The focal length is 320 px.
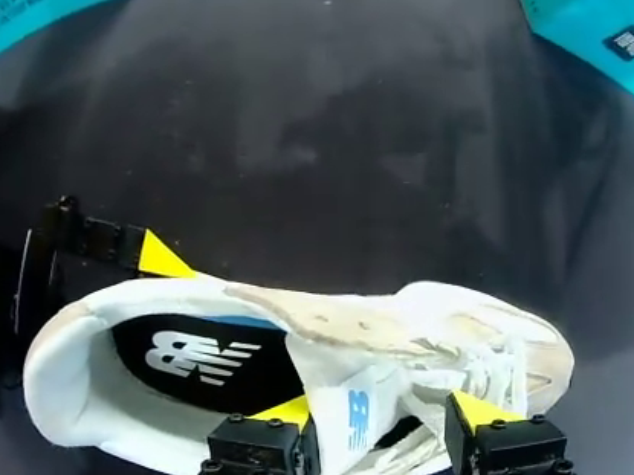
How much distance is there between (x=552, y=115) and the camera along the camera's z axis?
8.88 inches

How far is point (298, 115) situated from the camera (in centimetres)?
20.7

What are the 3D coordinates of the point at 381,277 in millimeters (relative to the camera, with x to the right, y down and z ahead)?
(40, 25, 198)

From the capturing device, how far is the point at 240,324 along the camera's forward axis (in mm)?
143

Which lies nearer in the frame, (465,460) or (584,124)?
(465,460)

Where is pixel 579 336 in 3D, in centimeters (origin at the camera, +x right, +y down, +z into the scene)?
(22.7, 8.4, 20.2)

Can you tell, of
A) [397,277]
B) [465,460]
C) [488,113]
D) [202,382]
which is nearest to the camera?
[465,460]

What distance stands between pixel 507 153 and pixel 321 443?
0.24m

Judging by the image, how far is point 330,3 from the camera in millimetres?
221

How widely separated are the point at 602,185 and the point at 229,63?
0.35 metres

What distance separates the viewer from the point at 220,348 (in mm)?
145

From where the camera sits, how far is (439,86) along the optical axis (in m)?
0.22

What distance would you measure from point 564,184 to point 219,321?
283 millimetres

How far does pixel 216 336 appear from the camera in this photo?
0.470 ft

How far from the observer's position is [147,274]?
14.7 centimetres

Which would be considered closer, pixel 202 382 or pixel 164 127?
pixel 202 382

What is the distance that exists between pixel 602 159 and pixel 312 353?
1.110 feet

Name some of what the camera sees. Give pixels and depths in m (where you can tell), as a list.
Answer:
- white tongue (352,436): 0.097 m
- dark insole (197,356): 0.145 m
- shoe (381,321)
